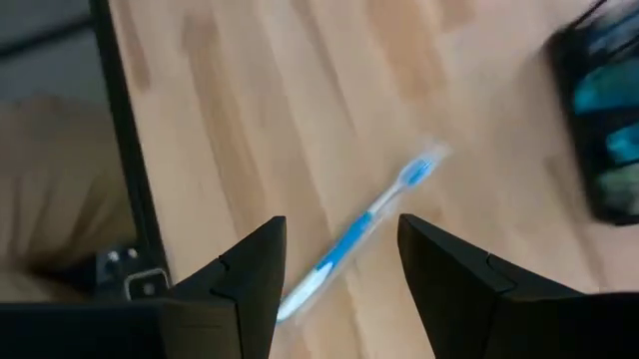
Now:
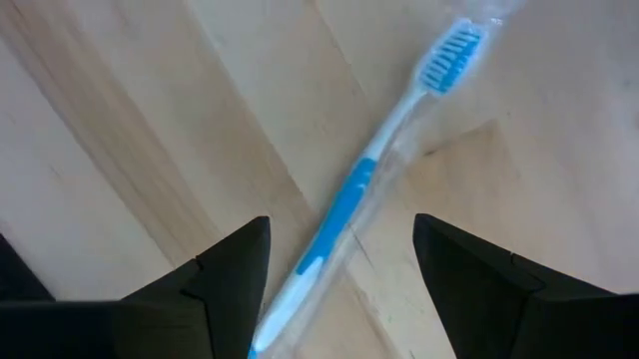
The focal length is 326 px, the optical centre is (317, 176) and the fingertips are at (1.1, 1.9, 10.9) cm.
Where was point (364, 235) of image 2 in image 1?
[358, 258]
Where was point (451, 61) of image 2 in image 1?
[416, 171]
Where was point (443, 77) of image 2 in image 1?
[410, 179]
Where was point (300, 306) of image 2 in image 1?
[310, 295]
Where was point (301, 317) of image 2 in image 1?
[307, 305]
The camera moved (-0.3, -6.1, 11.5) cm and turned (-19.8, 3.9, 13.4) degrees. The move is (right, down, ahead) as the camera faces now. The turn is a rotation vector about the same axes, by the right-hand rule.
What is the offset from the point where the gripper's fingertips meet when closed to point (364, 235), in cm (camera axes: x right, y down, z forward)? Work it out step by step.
In image 1: (358, 258)
Lens distortion: small
Corrected for the turn = (358, 258) rotated by (19.8, -3.9, -13.4) degrees = (339, 136)
Disparity in y = 136 - 235 = -99 px
Pixels from centre = 136 - 176 = -40 px
Depth = (focal length * move down - pixels from centre * move ahead) / disparity = (326 * (-6.1) - (-40) * 11.5) / (-99) = (-1988.6 - (-460)) / (-99) = -1528.6 / (-99) = 15.4 cm
Right of the camera = (x - centre x) * depth / focal length = (364 - 317) * 15.4 / 326 = 2.2 cm
Down from the camera = (y - centre y) * depth / focal length = (235 - 176) * 15.4 / 326 = 2.8 cm
Offset = (right, down, depth) - fingertips = (2.2, 2.8, 15.4) - (1.1, 1.9, 10.9) = (1.1, 0.9, 4.5) cm
Between the fingers? no
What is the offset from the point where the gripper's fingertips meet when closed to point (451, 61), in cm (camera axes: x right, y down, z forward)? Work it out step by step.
In image 1: (416, 171)
Lens distortion: small
Corrected for the turn = (416, 171) rotated by (19.8, -3.9, -13.4) degrees = (381, 33)
Disparity in x = 381 - 451 = -70 px
Pixels from centre = 381 - 317 = 64 px
Depth = (focal length * move right - pixels from centre * move ahead) / disparity = (326 * (-0.3) - 64 * 11.5) / (-70) = (-97.8 - 736) / (-70) = -833.8 / (-70) = 11.9 cm
Right of the camera = (x - centre x) * depth / focal length = (451 - 317) * 11.9 / 326 = 4.9 cm
Down from the camera = (y - centre y) * depth / focal length = (61 - 176) * 11.9 / 326 = -4.2 cm
Offset = (right, down, depth) - fingertips = (4.9, -4.2, 11.9) - (1.1, 1.9, 10.9) = (3.8, -6.1, 1.0) cm
Between the fingers? no
